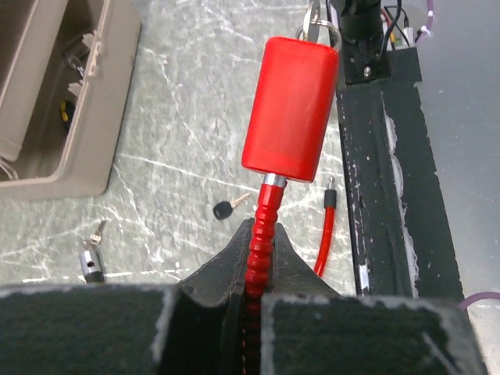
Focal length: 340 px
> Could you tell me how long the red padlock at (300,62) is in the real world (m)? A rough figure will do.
I'd put the red padlock at (300,62) at 0.03 m.
